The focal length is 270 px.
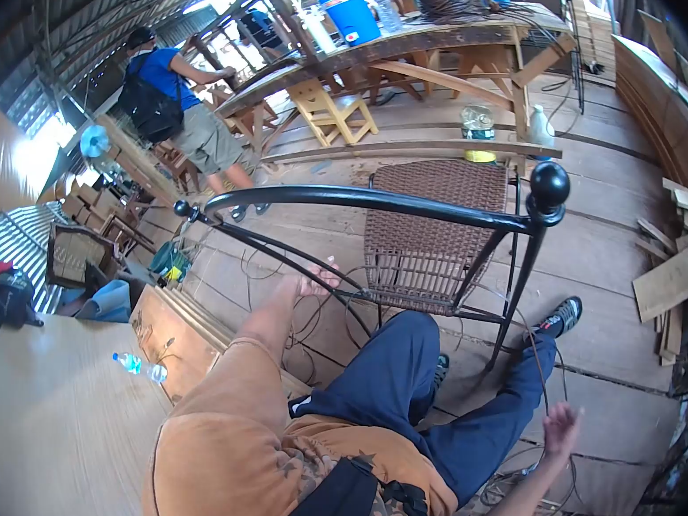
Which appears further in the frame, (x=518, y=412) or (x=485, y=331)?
(x=485, y=331)

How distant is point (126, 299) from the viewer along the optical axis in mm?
1309

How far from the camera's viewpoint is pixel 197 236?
221.7cm

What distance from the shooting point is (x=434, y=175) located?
67.1 cm

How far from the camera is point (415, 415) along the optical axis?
0.689 meters

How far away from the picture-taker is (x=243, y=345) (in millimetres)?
318

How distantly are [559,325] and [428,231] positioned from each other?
56.5 cm

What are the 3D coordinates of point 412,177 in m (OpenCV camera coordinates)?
(0.186, -0.217, 0.695)

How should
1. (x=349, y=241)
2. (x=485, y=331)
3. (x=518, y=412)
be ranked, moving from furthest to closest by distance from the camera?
(x=349, y=241) → (x=485, y=331) → (x=518, y=412)

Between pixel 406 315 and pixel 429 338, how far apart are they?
68 millimetres

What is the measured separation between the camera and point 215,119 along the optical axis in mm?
1333

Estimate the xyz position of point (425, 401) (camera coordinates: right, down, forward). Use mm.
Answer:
(247, 424, 702)

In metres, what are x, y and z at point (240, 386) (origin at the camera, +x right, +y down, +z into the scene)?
(-0.101, 0.127, 0.233)

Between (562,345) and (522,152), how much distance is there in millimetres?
769

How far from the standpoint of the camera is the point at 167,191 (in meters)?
2.426

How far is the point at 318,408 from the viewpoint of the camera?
0.469m

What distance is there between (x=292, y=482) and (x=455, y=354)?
82.7cm

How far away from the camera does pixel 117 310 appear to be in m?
1.251

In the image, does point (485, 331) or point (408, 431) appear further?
point (485, 331)

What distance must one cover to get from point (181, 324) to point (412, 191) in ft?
3.599

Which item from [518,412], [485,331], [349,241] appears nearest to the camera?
[518,412]

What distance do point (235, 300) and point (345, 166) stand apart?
3.507 feet
